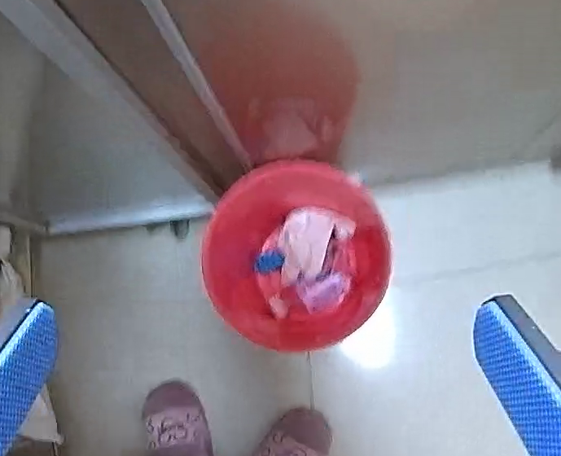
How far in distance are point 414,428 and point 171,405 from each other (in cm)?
36.5

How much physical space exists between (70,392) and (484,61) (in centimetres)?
77.0

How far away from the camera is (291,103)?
0.398 meters

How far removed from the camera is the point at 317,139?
1.680 feet

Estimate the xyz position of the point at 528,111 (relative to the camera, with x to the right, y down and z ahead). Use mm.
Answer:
(273, -119, 487)

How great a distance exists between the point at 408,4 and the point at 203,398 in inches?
25.66

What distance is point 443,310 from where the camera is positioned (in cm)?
72.8

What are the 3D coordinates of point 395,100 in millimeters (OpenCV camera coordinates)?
(102, -111, 423)

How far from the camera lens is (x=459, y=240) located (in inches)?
29.09

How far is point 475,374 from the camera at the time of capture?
70.9 cm

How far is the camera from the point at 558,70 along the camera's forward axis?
37.8cm

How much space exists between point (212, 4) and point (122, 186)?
366 millimetres

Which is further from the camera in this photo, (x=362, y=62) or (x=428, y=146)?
(x=428, y=146)

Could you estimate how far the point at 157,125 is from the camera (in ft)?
1.300

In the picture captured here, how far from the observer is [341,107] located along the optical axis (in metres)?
0.423

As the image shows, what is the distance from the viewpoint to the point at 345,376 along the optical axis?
2.391 ft

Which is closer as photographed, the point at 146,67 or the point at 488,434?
the point at 146,67

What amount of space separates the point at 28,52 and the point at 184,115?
164 millimetres

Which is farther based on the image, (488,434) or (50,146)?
(488,434)

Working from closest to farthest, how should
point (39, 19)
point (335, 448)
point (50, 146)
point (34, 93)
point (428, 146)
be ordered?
point (39, 19) → point (34, 93) → point (50, 146) → point (428, 146) → point (335, 448)

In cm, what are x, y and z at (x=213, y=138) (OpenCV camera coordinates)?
(-6.3, -8.4, 46.1)

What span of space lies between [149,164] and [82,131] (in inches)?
4.89

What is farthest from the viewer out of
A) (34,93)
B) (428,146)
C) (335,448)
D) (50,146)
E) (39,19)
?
(335,448)
